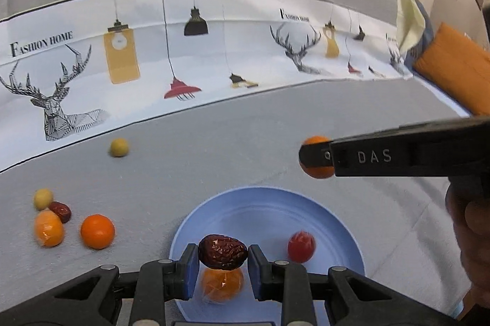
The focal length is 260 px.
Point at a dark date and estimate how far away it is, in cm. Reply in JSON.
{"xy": [219, 251], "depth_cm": 14.2}
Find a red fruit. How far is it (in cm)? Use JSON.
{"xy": [302, 245], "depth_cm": 25.5}
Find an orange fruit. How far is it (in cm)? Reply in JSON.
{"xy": [98, 229], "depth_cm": 24.6}
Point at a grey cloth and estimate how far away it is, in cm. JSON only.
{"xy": [184, 157], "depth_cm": 36.8}
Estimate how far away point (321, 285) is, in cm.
9.1
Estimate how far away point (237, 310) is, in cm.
22.3
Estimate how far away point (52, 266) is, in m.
0.228
